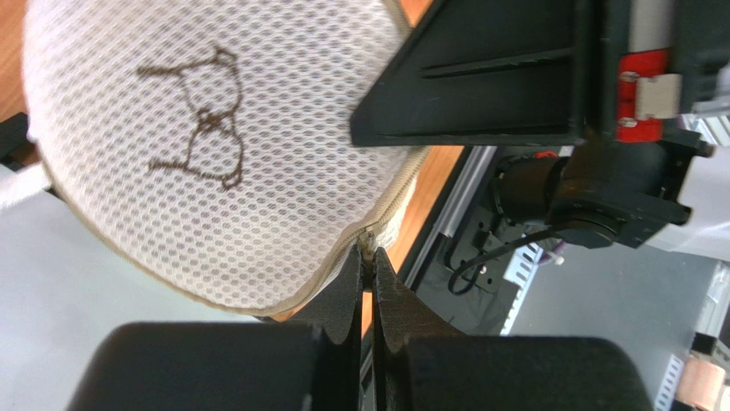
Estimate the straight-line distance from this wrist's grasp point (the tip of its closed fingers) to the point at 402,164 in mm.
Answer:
39

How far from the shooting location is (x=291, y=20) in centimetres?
13.7

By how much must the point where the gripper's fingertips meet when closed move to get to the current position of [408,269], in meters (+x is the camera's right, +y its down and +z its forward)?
(0.035, 0.034, 0.182)

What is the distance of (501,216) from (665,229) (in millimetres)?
139

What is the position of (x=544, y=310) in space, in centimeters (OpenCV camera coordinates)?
(19.4, 11.3, 41.0)

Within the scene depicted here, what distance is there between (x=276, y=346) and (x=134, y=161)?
153 millimetres

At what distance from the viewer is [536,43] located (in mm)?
105

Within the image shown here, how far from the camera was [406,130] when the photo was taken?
0.440 ft

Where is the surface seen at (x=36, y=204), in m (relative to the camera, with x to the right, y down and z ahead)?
(-0.170, -0.002, 0.187)

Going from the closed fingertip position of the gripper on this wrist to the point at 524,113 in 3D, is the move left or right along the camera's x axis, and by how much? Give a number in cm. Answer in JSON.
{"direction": "right", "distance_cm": 4.7}

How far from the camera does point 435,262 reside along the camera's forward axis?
0.340m

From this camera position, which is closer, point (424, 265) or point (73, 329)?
point (73, 329)

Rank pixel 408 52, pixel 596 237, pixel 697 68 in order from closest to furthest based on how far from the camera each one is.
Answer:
pixel 697 68 → pixel 408 52 → pixel 596 237

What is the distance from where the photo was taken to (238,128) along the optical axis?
148 millimetres

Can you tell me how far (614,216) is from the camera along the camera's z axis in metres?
0.243

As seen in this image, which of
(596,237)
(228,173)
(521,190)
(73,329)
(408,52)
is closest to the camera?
(408,52)

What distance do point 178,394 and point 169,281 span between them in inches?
5.97

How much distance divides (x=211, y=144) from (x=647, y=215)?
0.252 m

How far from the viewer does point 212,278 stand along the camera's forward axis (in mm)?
161

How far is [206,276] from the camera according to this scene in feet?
0.528

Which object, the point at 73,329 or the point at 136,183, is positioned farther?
the point at 73,329

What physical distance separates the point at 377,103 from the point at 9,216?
18.7 centimetres

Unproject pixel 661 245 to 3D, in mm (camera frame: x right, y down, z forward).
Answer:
(201, 25, 253)

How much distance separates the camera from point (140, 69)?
14.4 centimetres

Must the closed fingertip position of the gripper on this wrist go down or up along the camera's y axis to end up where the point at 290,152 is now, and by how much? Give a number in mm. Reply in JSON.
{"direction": "up", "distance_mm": 42}
